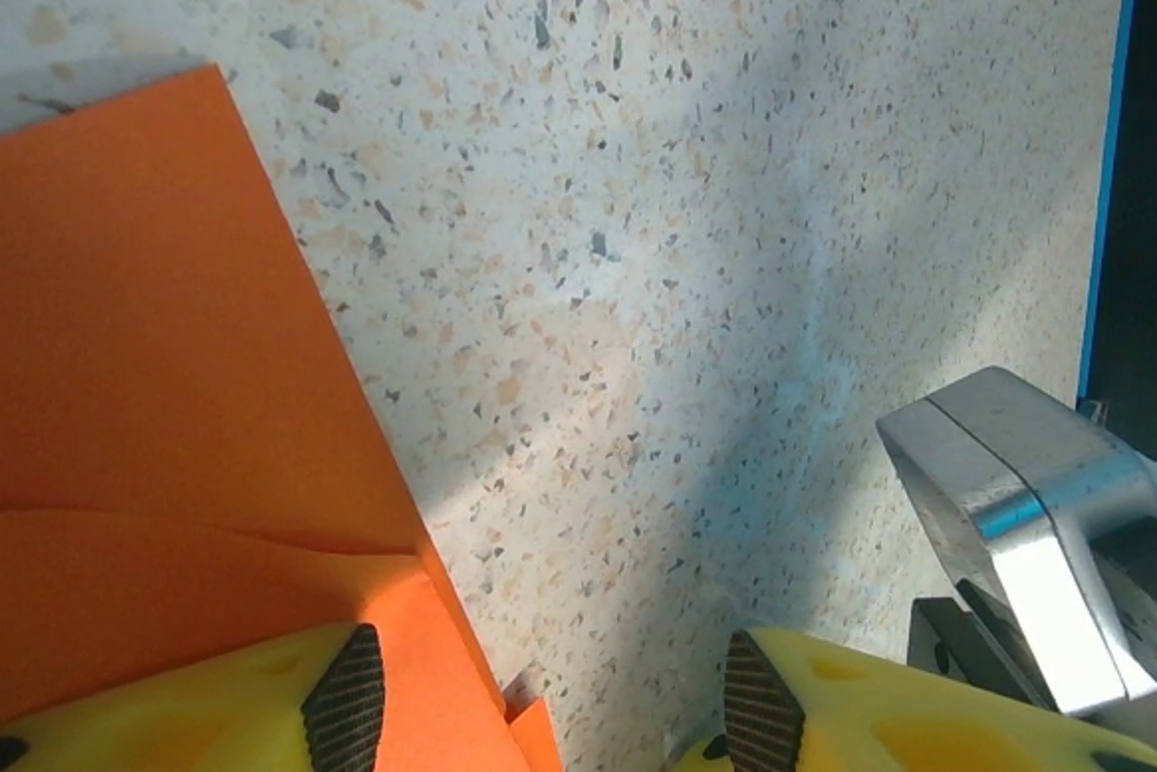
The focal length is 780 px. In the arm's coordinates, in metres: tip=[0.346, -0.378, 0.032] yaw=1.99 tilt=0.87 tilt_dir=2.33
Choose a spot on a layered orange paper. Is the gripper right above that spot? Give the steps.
Layered orange paper: pixel (155, 483)
Spot straight below the gripper: (454, 610)
Gap right in the picture: about -0.037 m
Gap up in the picture: about 0.028 m
Picture right, in the arm's axes = (cos(yaw), sin(yaw)) = (cos(1.99), sin(1.99)) = (-0.407, 0.913)
Picture up, in the arm's axes = (-sin(yaw), cos(yaw)) = (-0.913, -0.407)
Move = gap right * picture right + gap up * picture up = -0.037 * (-0.407, 0.913) + 0.028 * (-0.913, -0.407) = (-0.011, -0.045) m
Goal = tip + move = (0.346, -0.378) + (-0.011, -0.045) = (0.335, -0.423) m
Distance to move = sqrt((-0.011)^2 + (-0.045)^2) = 0.046 m
Lined up (within 0.02 m)? 0.046 >= 0.02, so no
